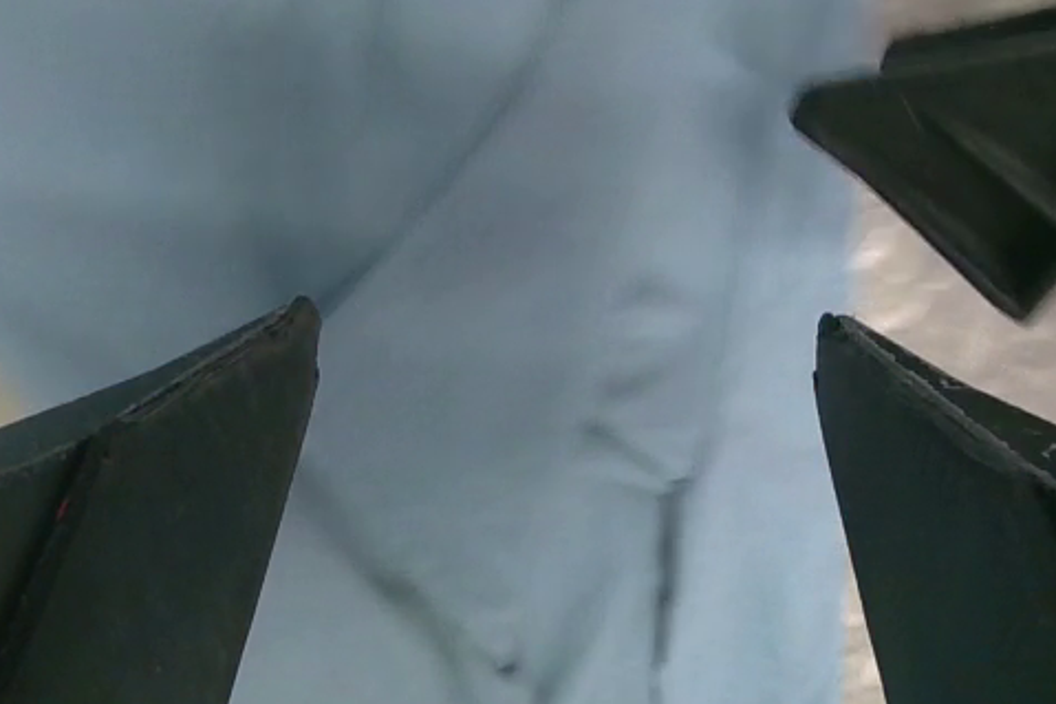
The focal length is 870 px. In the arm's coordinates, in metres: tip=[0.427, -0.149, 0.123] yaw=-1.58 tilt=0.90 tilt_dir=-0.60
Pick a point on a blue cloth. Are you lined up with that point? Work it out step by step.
Blue cloth: at (448, 133)
Where the gripper would land, going straight down: (354, 232)
Offset right in the picture ≈ 0.028 m
Offset up in the picture ≈ 0.026 m
Picture right, in the arm's axes = (cos(yaw), sin(yaw)) = (cos(-1.58), sin(-1.58)) = (-0.009, -1.000)
Picture up, in the arm's axes = (-sin(yaw), cos(yaw)) = (1.000, -0.009)
Move = offset right · picture right + offset up · picture up = 0.028 · (-0.009, -1.000) + 0.026 · (1.000, -0.009) = (0.026, -0.028) m
New position = tip + move = (0.427, -0.149) + (0.026, -0.028) = (0.453, -0.177) m
Distance to move = √(0.026² + (-0.028)²) = 0.038 m
Lined up (within 0.02 m)? 0.038 ≥ 0.02, so no
